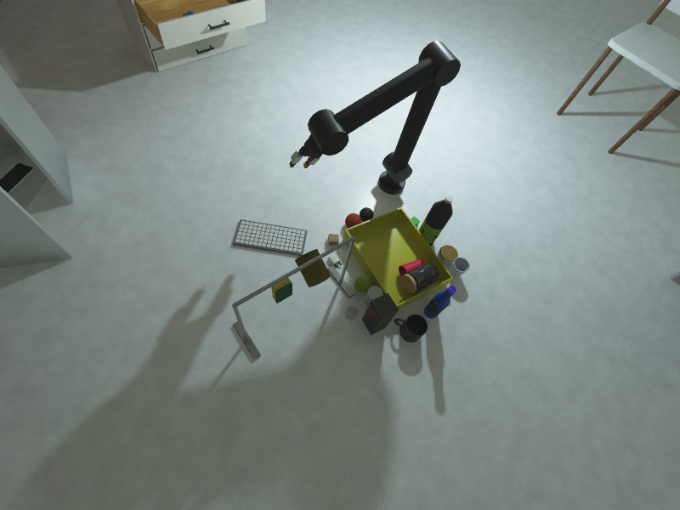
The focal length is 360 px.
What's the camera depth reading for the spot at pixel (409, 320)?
1.46 m

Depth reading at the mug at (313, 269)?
1.21 m

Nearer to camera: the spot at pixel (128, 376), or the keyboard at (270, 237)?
the spot at pixel (128, 376)

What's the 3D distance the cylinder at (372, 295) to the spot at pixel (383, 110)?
0.68 m

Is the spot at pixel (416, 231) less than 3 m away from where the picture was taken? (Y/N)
Y

